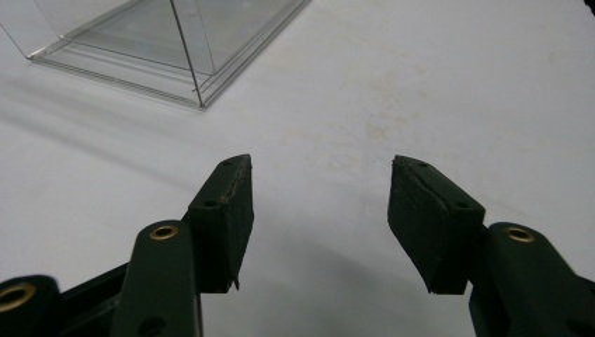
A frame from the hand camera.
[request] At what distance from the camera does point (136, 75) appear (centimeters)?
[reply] 22.0 cm
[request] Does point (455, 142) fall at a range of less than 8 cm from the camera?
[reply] no
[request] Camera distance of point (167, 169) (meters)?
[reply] 0.163 m
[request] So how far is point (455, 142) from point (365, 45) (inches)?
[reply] 4.4 in
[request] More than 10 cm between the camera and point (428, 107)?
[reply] yes
